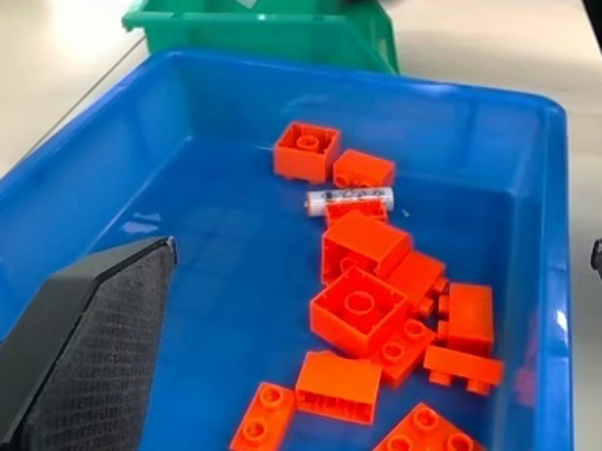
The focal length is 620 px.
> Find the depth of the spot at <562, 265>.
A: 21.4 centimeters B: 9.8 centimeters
A
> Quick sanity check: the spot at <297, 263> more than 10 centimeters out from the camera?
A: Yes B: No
A
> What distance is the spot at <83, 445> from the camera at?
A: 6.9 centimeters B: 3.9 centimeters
A
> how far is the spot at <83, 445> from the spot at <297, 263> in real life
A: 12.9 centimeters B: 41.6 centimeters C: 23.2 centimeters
C
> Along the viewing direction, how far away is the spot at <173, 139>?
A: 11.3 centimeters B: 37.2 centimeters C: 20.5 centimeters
B
